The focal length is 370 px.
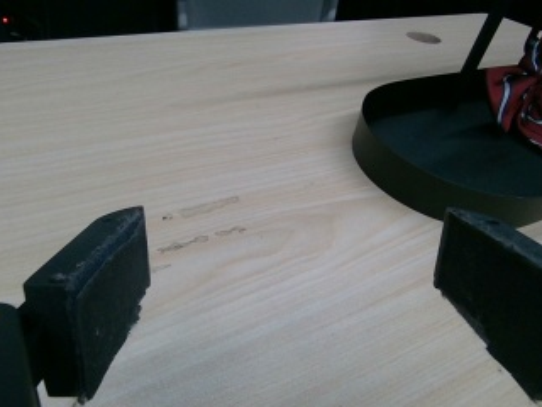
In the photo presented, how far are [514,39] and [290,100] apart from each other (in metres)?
0.432

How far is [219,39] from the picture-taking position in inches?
17.85

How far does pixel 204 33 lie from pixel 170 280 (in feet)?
1.223

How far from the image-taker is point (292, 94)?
1.202 feet

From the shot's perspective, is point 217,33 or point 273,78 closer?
point 273,78

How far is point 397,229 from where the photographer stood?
0.241 m

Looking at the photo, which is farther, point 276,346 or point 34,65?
point 34,65

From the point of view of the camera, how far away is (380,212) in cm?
25.2

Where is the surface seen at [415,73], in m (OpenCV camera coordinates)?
(0.169, -0.152, 0.433)

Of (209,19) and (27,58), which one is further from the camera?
(209,19)

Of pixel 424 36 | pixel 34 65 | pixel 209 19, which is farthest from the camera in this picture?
pixel 209 19

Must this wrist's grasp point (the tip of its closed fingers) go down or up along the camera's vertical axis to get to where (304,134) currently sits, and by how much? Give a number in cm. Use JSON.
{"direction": "up", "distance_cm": 6.6}

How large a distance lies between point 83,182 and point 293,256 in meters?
0.150

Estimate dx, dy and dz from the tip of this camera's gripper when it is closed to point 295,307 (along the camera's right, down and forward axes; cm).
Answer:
(0.6, 4.7, 7.9)

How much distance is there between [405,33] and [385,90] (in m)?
0.286

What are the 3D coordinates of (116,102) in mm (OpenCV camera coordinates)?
(-138, -90, 323)

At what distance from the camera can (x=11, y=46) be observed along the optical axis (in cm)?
38.9

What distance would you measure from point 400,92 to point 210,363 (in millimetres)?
280

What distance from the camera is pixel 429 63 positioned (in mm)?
461

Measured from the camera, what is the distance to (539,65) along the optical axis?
308 millimetres

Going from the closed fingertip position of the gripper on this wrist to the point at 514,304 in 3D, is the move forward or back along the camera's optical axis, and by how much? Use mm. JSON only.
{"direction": "back", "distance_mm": 36}

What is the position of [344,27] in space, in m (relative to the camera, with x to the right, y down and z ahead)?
(0.105, -0.252, 0.529)

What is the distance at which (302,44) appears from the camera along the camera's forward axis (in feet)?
1.530

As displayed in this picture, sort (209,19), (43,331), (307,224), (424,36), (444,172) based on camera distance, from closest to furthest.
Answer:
(43,331) → (307,224) → (444,172) → (424,36) → (209,19)

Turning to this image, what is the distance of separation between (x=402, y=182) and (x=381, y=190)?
1.8 cm

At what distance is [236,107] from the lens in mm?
336

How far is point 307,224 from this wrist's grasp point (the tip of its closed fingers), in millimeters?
124
